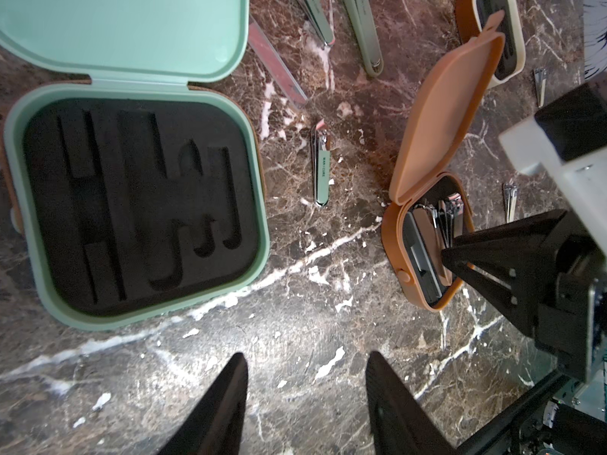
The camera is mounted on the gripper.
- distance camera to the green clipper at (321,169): 190 millimetres.
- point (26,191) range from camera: 108 millimetres.
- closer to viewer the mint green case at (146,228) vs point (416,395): The mint green case at (146,228).
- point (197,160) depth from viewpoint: 147 millimetres.
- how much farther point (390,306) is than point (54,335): 112 millimetres.
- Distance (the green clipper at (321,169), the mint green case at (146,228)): 118 millimetres.
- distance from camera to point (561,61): 445 millimetres.
